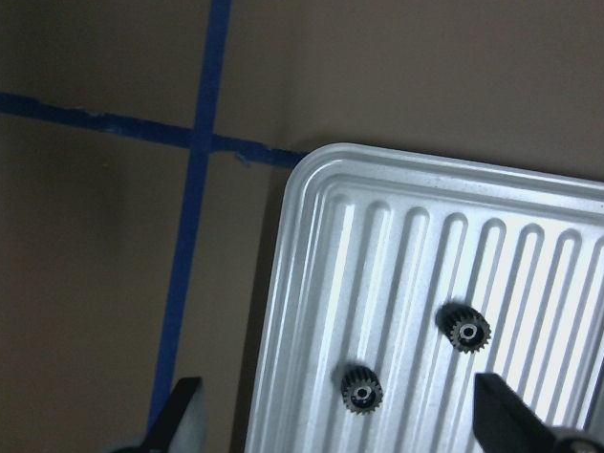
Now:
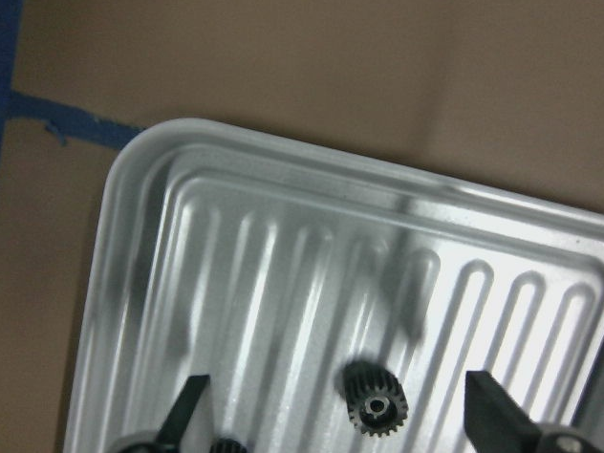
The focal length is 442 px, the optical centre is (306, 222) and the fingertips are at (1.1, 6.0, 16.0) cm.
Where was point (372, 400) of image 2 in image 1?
[465, 328]
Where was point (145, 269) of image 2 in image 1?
[304, 246]
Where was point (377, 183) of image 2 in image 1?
[459, 175]
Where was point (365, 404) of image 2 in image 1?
[460, 331]
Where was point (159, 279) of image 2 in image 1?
[312, 252]
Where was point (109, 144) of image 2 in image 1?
[277, 164]
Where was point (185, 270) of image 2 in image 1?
[331, 245]
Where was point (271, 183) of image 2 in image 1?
[386, 181]
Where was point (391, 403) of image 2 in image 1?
[479, 329]
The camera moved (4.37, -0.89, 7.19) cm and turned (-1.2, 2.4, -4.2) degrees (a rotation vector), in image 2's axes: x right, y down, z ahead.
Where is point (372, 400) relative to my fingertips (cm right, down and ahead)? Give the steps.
Same point in image 1: (465, 328)
Lens distortion: small
Corrected for the turn = (465, 328) rotated by (1.2, -2.4, 4.2) degrees = (436, 327)
Parallax in y = 327 − 400 = -73 px
Pixels from centre = 327 − 222 = 105 px
Depth = (focal length × move down − pixels from centre × move ahead) / parallax = (442 × (-0.89) − 105 × 7.19) / (-73) = (-393.38 − 754.95) / (-73) = -1148.33 / (-73) = 15.7 cm
Right of the camera = (x − centre x) × depth / focal length = (372 − 306) × 15.7 / 442 = 2.3 cm
Down from the camera = (y − centre y) × depth / focal length = (400 − 222) × 15.7 / 442 = 6.3 cm
From the fingertips = (right, down, depth) − fingertips = (2.3, 6.3, 15.7) − (1.1, 6.0, 16.0) = (1.2, 0.3, -0.3) cm
If I closed now, would that point be between the fingertips? yes
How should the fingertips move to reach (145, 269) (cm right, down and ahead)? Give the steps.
Same point in image 1: (304, 246)
Lens distortion: small
Corrected for the turn = (304, 246) rotated by (1.2, -2.4, 4.2) degrees = (284, 236)
Parallax in x = 284 − 145 = 139 px
Pixels from centre = 284 − 306 = -22 px
Depth = (focal length × move right − pixels from centre × move ahead) / parallax = (442 × 4.37 − (-22) × 7.19) / 139 = (1931.54 − (-158.18)) / 139 = 2089.72 / 139 = 15.0 cm
Right of the camera = (x − centre x) × depth / focal length = (145 − 306) × 15.0 / 442 = -5.5 cm
Down from the camera = (y − centre y) × depth / focal length = (269 − 222) × 15.0 / 442 = 1.6 cm
From the fingertips = (right, down, depth) − fingertips = (-5.5, 1.6, 15.0) − (1.1, 6.0, 16.0) = (-6.6, -4.4, -1.0) cm
If I closed now, would that point be between the fingertips? no
